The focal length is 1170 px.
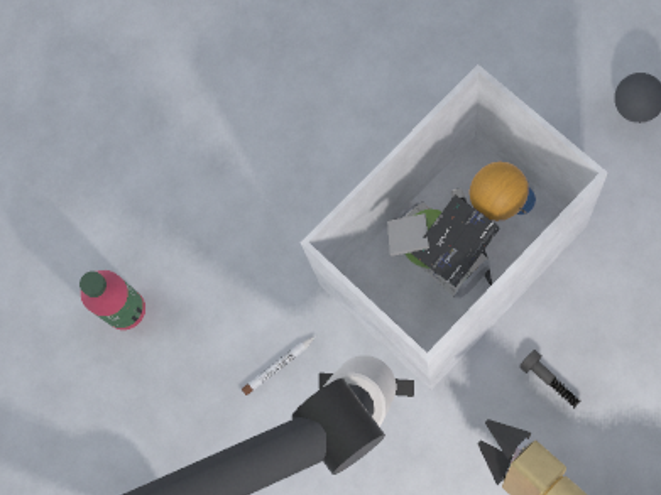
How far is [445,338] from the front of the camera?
1.293 meters

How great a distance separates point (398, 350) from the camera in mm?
1430

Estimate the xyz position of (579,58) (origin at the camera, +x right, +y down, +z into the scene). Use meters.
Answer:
(0.343, -0.261, 1.598)

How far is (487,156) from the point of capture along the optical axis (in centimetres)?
157.1

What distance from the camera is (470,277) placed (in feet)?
4.797

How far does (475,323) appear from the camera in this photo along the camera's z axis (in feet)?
4.502

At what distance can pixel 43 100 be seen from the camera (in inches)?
65.45

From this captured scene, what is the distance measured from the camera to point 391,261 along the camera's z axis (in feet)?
5.074

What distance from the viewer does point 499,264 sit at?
1530 mm

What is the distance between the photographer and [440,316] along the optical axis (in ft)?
4.988
